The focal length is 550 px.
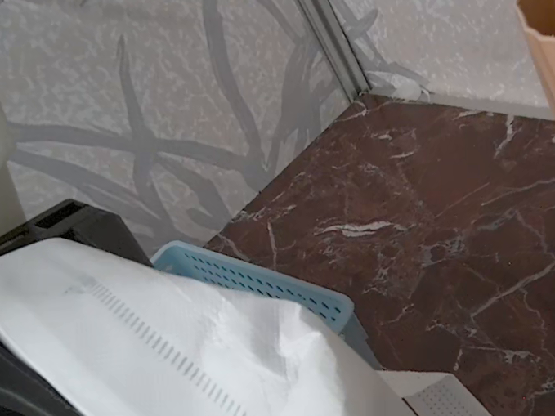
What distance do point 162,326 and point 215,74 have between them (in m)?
0.66

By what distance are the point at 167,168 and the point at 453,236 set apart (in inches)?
16.91

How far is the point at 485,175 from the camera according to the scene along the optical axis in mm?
522

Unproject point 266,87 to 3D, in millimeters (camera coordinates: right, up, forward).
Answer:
(-9, 148, 824)

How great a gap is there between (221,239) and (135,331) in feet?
1.90

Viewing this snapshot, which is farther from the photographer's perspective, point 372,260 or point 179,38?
point 179,38

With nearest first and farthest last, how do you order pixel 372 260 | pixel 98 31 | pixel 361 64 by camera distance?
1. pixel 372 260
2. pixel 98 31
3. pixel 361 64

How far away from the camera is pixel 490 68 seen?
24.31 inches

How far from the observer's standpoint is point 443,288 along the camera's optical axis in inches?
17.55

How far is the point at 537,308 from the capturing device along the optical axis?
37.5cm

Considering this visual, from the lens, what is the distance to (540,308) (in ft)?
1.23

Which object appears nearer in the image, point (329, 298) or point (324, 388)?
point (324, 388)

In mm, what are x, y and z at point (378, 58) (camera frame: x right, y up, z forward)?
(145, 186, 796)

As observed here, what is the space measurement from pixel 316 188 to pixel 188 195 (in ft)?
0.66

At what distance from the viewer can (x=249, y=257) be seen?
664 mm

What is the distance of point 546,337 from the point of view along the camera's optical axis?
1.160 ft

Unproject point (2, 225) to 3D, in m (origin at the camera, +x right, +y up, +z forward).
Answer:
(-0.110, -0.010, 0.251)

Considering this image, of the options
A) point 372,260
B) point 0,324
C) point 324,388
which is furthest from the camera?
point 372,260

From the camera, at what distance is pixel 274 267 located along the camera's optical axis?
61.6cm

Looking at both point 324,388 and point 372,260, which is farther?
point 372,260

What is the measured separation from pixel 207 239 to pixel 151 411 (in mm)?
690

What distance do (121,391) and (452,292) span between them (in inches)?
13.52

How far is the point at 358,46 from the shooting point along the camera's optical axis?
2.690ft
